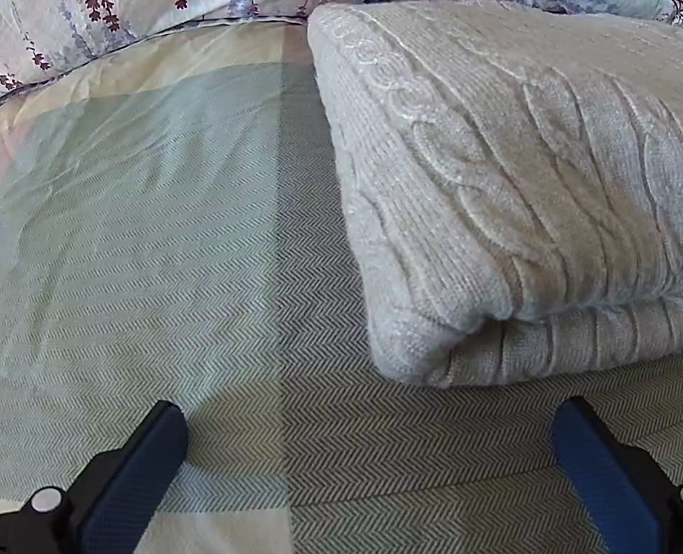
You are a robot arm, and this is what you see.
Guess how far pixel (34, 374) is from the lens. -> Approx. 4.7 inches.
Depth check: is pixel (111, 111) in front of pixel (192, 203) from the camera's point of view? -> No.
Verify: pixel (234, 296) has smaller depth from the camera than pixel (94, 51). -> Yes.
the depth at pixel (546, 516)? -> Approx. 3.4 inches.
